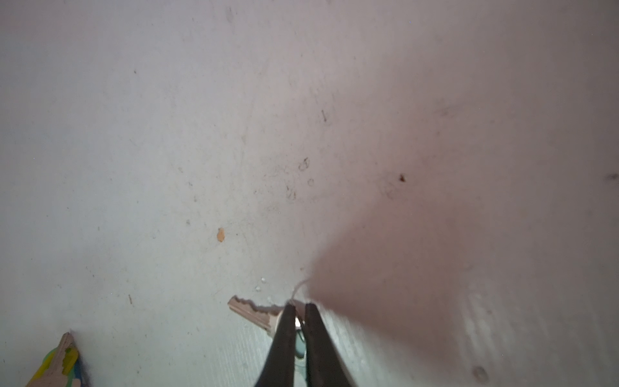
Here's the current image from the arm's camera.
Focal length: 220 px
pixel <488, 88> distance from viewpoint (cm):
7.4
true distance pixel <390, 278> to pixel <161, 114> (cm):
15.7
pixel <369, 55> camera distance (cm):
8.8
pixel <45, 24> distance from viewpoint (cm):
19.4
